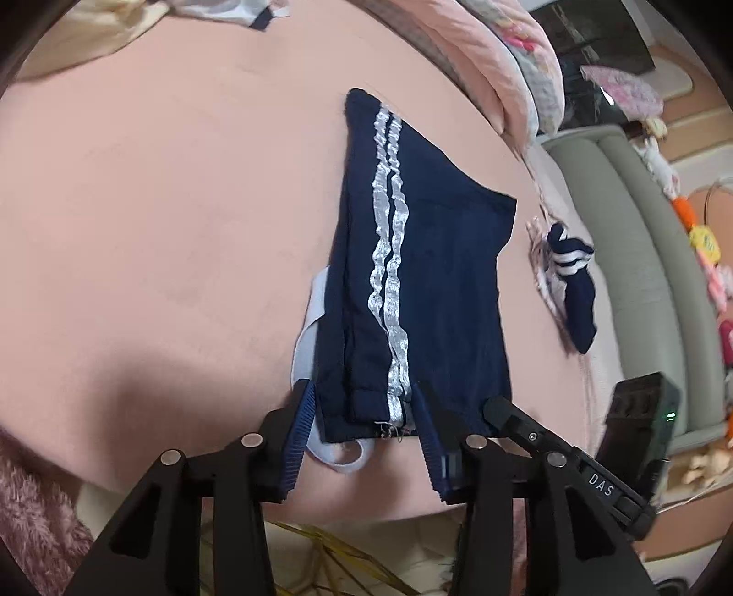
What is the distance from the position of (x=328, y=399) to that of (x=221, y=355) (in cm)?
5.0

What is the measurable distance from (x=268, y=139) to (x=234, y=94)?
49mm

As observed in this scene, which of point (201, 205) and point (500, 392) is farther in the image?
point (500, 392)

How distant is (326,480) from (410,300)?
0.108 metres

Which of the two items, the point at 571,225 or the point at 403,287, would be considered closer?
the point at 403,287

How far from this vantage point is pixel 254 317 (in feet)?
0.373

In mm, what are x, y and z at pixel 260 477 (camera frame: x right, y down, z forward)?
(-27, 43, 62)

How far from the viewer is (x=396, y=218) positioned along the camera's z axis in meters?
0.176

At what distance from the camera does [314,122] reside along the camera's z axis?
0.547 ft

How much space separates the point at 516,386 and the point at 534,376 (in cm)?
6.3

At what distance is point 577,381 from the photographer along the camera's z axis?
0.451m

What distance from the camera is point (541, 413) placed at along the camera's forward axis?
281mm

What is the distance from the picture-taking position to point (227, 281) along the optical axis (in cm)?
11.0

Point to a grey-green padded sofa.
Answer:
(642, 257)

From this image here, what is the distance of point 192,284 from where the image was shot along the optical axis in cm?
10.0

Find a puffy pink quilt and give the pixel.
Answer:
(481, 51)

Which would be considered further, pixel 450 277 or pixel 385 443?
pixel 450 277

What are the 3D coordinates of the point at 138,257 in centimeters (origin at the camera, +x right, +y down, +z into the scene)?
(-9.0, -2.2, 8.6)

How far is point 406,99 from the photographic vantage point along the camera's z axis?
0.279m
